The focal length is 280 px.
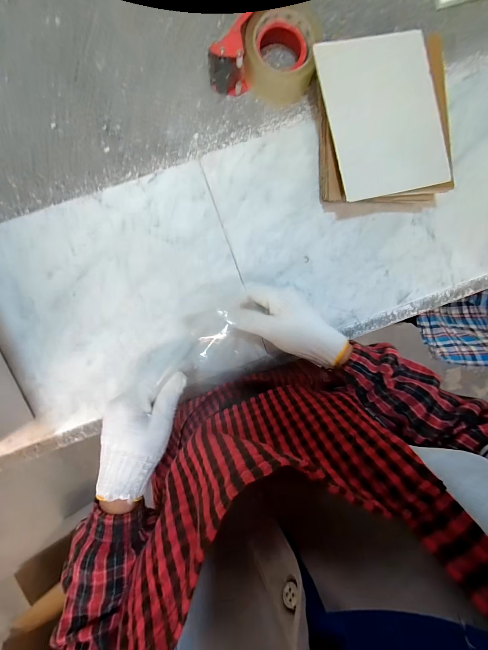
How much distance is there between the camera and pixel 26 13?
0.384 m

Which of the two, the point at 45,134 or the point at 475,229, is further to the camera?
the point at 475,229

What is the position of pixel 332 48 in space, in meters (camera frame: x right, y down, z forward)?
(0.112, -0.350, 0.349)

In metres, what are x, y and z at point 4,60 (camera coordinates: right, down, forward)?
(-0.334, -0.369, 0.384)

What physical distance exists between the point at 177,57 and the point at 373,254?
1.346 ft

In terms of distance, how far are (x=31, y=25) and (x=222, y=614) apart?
0.679m

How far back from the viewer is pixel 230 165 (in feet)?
1.312

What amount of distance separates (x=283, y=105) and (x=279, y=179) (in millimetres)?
120

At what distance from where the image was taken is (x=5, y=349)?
38.5 centimetres

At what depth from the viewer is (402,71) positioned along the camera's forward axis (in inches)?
14.37

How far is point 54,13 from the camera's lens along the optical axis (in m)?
0.387

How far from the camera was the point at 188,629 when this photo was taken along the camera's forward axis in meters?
0.141

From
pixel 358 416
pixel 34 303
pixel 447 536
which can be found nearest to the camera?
pixel 447 536

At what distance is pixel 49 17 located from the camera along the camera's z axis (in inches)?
15.22

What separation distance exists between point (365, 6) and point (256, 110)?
0.243 metres

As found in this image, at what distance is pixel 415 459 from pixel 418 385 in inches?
5.81

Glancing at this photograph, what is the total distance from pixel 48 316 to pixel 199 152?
32.2 centimetres

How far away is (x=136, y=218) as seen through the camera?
39.3cm

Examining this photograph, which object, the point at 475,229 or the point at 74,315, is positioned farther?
the point at 475,229

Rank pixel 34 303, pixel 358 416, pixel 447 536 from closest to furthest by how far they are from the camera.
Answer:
pixel 447 536 < pixel 358 416 < pixel 34 303

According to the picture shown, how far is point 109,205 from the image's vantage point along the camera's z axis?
390mm

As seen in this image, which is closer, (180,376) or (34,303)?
(180,376)

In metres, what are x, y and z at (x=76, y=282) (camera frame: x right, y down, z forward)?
(-0.238, -0.060, 0.391)
